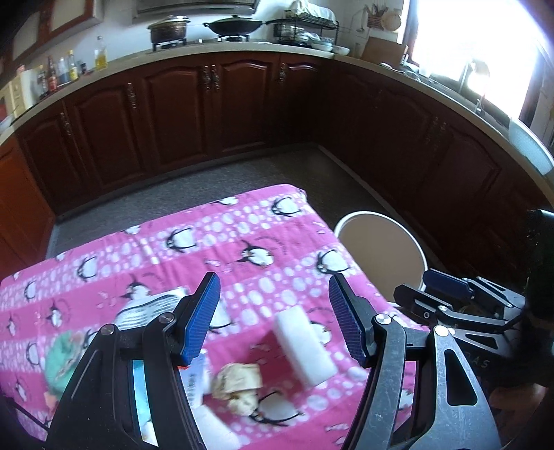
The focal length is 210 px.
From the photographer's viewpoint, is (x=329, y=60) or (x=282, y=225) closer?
(x=282, y=225)

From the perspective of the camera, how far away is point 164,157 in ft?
3.590

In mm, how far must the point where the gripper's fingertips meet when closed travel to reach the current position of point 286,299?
164

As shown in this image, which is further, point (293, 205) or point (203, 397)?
point (293, 205)

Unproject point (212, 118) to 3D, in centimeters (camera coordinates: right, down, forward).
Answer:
(-35.5, -61.6, 107.7)

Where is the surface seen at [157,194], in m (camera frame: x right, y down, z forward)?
(-0.705, -0.193, 1.144)

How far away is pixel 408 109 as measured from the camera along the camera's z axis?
0.808 metres

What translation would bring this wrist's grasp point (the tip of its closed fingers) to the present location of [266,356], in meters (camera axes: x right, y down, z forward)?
(-0.010, 0.123, 0.097)

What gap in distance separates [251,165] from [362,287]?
1.247m

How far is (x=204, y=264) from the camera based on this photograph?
0.995 ft

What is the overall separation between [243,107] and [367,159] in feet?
2.706

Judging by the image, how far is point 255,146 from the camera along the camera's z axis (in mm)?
1371

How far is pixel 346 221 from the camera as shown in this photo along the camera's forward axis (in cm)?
49.8

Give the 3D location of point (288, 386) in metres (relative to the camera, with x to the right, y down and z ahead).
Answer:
(0.016, 0.188, 0.200)

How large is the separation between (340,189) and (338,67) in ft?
2.755

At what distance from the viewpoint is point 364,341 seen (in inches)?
2.66

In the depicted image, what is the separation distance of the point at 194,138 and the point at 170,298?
1134 millimetres

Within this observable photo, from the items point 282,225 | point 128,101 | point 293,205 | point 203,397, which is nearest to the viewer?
point 203,397

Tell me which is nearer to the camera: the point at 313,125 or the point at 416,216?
the point at 416,216

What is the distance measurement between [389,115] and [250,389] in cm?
126.6

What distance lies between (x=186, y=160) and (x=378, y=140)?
1.160 metres

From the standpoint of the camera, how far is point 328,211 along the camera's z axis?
3.898 ft

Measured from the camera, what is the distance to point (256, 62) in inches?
36.35

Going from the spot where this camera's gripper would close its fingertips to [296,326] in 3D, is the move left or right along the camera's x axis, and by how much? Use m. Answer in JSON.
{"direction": "right", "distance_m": 0.023}

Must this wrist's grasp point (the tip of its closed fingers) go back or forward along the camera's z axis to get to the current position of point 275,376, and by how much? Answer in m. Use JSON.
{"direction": "forward", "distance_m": 0.079}

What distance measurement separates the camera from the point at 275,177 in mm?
1345

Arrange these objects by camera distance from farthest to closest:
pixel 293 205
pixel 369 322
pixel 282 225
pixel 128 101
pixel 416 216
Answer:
pixel 416 216 > pixel 128 101 > pixel 293 205 > pixel 282 225 > pixel 369 322
